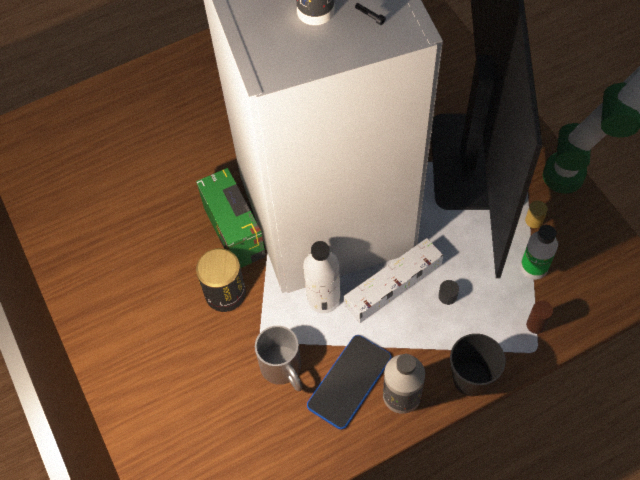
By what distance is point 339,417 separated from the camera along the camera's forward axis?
1.485 meters

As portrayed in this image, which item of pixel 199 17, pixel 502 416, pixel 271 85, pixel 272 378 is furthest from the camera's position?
pixel 199 17

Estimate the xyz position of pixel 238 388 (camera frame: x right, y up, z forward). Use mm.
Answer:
(-139, -253, 1525)

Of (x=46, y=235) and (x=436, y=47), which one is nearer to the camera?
(x=436, y=47)

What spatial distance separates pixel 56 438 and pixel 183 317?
1.812ft

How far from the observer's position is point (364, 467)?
4.765 ft

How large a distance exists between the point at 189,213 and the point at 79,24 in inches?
52.78

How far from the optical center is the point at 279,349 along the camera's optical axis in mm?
1552

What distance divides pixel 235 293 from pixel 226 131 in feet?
1.289

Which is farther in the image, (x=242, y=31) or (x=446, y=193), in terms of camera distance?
(x=446, y=193)

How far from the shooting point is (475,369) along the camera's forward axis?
1.522 meters

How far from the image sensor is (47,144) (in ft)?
5.861

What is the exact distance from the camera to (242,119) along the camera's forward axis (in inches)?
51.10

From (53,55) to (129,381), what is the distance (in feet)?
4.949

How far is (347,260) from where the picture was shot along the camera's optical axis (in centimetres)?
157.6

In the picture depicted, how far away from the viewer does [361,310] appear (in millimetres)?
1542

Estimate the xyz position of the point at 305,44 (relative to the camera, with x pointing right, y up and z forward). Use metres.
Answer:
(-0.019, 0.252, 1.150)
